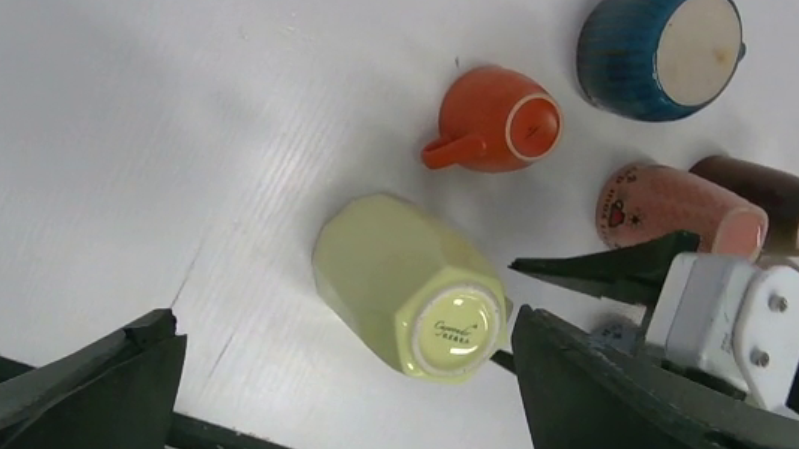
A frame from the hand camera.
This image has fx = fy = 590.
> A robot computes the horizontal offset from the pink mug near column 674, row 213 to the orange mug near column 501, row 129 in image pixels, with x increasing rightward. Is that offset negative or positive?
Negative.
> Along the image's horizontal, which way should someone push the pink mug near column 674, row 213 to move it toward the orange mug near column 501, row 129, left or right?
Left.
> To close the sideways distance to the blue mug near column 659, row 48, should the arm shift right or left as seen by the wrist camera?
Right.
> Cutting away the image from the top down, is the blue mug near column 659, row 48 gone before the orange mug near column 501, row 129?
Yes.
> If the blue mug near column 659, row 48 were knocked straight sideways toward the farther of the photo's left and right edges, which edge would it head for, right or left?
Left.
